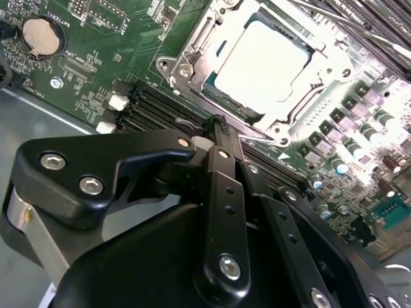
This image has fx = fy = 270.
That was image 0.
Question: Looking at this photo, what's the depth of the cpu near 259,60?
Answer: 153 millimetres

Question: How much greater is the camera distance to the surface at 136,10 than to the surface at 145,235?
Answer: 77 millimetres

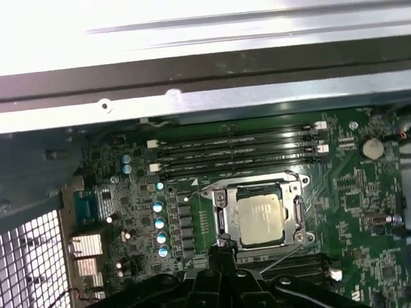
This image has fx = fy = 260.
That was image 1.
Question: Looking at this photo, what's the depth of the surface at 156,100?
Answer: 85 millimetres

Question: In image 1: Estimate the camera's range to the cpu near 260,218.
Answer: 233 millimetres

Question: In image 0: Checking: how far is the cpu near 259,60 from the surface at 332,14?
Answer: 44 millimetres

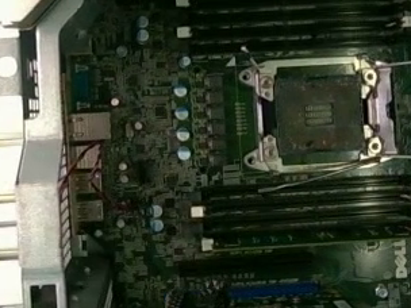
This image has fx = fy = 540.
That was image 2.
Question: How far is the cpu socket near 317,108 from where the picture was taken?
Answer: 363 millimetres

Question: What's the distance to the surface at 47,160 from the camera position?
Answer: 209 millimetres

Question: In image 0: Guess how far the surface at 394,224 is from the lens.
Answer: 212 millimetres

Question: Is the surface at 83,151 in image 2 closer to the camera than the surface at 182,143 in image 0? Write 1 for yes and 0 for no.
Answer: 0

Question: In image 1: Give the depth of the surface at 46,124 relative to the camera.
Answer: 83 millimetres

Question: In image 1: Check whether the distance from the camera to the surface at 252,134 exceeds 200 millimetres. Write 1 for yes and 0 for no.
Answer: 1

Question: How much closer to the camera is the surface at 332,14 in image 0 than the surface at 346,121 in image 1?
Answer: 95 millimetres

